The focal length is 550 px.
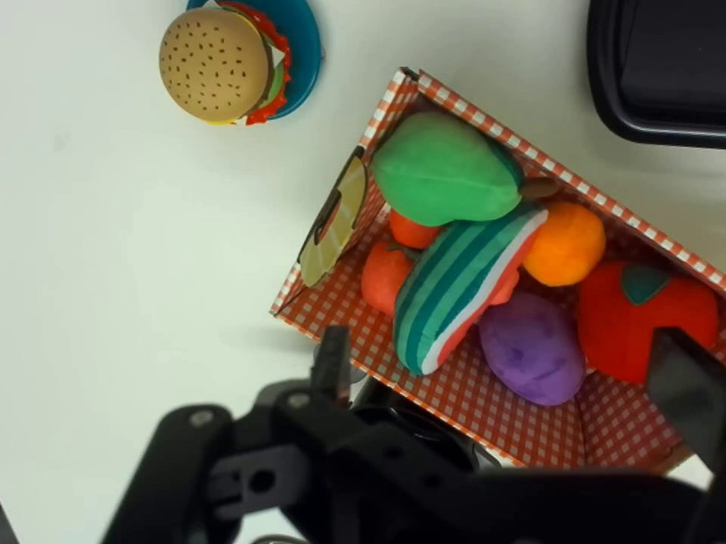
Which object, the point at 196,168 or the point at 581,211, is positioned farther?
the point at 196,168

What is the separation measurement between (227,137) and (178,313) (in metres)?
0.182

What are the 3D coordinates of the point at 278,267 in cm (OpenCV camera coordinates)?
(-6.9, -0.3, 46.2)

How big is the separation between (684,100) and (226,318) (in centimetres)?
38.9

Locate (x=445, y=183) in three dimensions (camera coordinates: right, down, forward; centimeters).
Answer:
(4.3, -4.6, 28.9)

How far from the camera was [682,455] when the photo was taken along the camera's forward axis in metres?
0.318

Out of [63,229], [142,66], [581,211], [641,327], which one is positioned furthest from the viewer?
[63,229]

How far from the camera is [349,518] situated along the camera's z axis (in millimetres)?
97

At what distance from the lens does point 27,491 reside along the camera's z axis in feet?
2.391

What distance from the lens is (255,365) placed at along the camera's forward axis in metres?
0.523

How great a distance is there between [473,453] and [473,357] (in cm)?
7.0

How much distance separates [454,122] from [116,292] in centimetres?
36.9

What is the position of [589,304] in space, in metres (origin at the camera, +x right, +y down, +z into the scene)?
(0.144, 0.020, 0.346)

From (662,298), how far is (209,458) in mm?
296

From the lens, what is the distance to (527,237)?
12.63 inches

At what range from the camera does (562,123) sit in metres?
0.353

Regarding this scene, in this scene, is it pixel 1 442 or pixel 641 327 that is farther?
pixel 1 442

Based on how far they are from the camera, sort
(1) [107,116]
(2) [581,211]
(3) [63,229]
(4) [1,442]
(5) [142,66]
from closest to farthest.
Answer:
(2) [581,211] → (5) [142,66] → (1) [107,116] → (3) [63,229] → (4) [1,442]

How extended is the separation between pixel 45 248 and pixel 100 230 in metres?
0.068

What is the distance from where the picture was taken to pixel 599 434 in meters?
0.392

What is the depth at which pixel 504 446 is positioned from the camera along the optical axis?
0.373 metres

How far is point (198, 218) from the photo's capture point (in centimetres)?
45.9

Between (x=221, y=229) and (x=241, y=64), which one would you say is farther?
(x=221, y=229)
